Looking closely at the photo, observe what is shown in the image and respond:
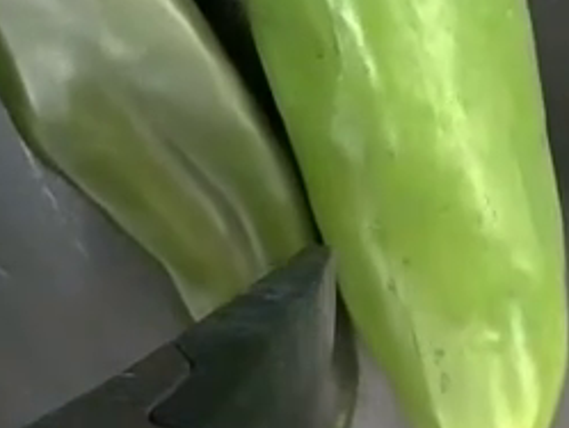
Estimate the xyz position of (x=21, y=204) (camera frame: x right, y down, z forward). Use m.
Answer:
(-0.055, -0.002, 0.173)

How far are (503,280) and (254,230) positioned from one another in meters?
0.045

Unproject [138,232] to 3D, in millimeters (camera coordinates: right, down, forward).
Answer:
(-25, 3, 141)

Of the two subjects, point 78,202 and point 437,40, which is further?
point 78,202

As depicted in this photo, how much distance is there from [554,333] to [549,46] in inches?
2.45

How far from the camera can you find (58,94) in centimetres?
13.1

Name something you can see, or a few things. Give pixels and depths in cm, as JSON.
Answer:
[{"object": "green pepper", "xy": [92, 97], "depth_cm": 13.1}, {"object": "cucumber", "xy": [385, 97], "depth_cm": 12.2}]

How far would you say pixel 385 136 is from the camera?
0.124 meters

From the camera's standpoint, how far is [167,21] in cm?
13.0

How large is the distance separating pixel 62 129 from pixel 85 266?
48 mm

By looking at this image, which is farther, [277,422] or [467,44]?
[467,44]

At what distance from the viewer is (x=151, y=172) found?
5.35 inches

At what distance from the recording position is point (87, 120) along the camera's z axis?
0.436ft

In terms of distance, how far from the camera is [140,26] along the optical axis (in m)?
0.128

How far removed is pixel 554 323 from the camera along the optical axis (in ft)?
0.441

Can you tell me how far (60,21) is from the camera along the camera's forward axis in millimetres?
127

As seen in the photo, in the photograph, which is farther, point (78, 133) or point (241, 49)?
point (241, 49)

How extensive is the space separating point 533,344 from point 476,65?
51mm
